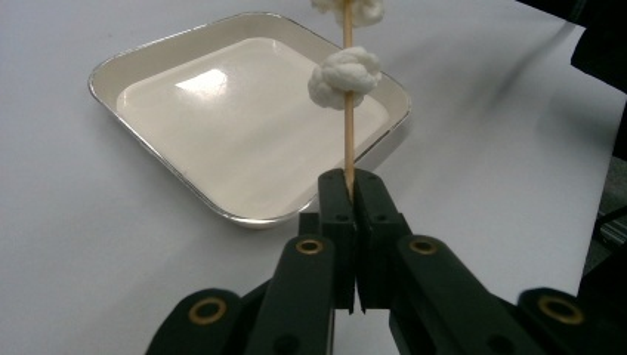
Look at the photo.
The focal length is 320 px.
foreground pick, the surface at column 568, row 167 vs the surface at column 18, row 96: The surface at column 18, row 96.
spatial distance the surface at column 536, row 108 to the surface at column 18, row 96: 358 millimetres.
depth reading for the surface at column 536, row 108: 258 millimetres.
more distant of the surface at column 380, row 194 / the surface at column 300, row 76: The surface at column 300, row 76.
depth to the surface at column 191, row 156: 174 millimetres.
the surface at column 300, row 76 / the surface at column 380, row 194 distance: 166 millimetres.
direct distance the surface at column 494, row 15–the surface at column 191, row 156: 381 millimetres.
